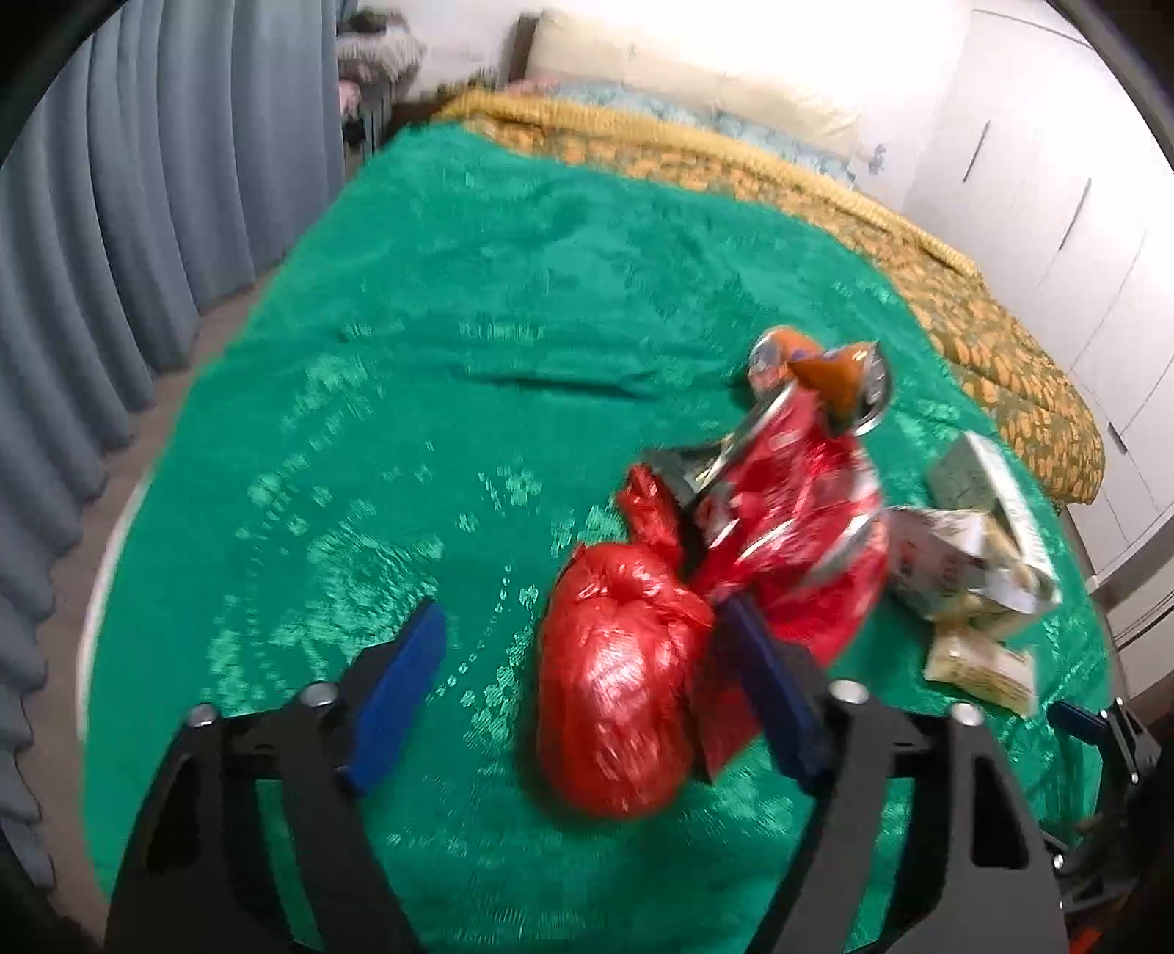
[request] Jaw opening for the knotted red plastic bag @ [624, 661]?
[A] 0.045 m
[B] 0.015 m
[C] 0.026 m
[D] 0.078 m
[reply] [A]
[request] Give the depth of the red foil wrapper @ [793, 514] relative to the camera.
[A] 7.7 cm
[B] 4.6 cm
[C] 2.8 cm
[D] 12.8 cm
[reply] [D]
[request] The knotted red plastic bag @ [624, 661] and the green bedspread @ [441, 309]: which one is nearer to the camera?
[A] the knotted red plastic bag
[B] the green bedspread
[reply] [A]
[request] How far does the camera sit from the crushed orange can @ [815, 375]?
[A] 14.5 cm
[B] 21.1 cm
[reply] [B]
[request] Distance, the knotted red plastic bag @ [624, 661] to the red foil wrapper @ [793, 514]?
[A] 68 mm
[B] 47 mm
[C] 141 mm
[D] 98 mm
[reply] [A]
